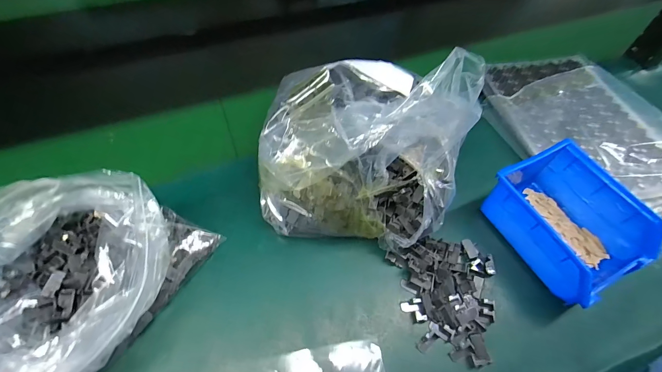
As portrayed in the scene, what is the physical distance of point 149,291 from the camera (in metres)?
0.266

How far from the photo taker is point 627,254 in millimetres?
321

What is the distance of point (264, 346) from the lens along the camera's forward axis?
29.6 centimetres

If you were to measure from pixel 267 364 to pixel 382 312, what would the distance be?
0.390 feet

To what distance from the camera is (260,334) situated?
302mm

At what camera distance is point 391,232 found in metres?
0.307

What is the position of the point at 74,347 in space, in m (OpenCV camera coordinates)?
(-0.184, 0.116, 0.225)

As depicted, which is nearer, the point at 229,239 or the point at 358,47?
the point at 229,239

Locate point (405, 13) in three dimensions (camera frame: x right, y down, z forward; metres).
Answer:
(0.159, -0.365, 0.664)

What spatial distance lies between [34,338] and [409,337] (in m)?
0.322

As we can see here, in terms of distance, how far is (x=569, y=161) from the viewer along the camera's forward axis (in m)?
0.345

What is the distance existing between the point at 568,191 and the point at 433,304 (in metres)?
0.213

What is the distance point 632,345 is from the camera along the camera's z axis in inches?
11.52

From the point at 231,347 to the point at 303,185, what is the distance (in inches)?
6.61

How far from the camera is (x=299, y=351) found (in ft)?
0.961

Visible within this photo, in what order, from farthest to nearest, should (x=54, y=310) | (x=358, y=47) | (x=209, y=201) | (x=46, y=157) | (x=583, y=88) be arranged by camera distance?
(x=358, y=47) > (x=583, y=88) > (x=46, y=157) > (x=209, y=201) > (x=54, y=310)

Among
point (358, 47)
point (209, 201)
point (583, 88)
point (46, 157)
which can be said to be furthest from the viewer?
point (358, 47)

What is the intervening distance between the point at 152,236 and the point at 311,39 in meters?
0.521

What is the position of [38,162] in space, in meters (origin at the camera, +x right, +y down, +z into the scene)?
(-0.386, -0.031, 0.415)

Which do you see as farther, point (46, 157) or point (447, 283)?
point (46, 157)

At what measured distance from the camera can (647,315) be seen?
0.317 m

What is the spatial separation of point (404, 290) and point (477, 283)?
7.5cm
